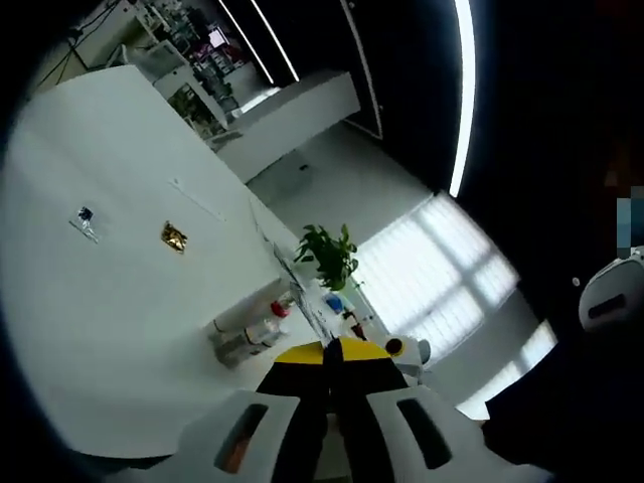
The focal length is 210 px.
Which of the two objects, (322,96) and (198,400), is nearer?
(198,400)

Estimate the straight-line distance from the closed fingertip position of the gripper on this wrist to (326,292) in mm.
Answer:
1426

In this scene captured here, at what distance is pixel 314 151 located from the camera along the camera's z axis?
3792mm

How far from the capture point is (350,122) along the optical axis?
12.743 ft

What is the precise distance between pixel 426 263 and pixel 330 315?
178.8cm

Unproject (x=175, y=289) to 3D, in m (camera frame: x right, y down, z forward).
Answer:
(-0.259, 0.083, 0.292)

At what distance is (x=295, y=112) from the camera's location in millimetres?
2640

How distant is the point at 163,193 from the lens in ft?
1.281

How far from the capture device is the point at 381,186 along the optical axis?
310.0 centimetres

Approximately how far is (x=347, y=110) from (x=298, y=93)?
0.862 m

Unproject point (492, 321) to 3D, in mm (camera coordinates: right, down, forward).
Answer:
(1981, 960, 1820)

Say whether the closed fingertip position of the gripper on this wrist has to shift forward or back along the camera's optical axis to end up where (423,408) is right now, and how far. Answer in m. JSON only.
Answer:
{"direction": "back", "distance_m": 0.081}

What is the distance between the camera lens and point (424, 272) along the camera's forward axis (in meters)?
2.420

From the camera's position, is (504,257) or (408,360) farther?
(504,257)

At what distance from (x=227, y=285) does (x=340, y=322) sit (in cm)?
95.3

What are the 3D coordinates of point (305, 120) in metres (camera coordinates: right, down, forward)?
(-0.312, -1.800, 2.804)

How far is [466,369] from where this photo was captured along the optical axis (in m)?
1.700

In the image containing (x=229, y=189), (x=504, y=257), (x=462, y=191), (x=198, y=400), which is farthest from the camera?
(x=462, y=191)

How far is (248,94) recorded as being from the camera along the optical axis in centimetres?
450.6

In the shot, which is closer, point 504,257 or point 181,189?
point 181,189

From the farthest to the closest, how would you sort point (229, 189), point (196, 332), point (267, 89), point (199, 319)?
point (267, 89) → point (229, 189) → point (199, 319) → point (196, 332)

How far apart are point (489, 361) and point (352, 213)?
2757 millimetres

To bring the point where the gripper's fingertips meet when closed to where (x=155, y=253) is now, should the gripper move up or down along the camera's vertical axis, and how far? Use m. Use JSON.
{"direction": "up", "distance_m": 0.029}

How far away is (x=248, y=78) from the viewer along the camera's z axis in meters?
4.163

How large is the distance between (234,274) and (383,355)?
52.1 cm

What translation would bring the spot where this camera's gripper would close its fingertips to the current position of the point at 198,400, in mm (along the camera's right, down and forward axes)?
(-169, 165, 61)

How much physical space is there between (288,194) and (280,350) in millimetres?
3251
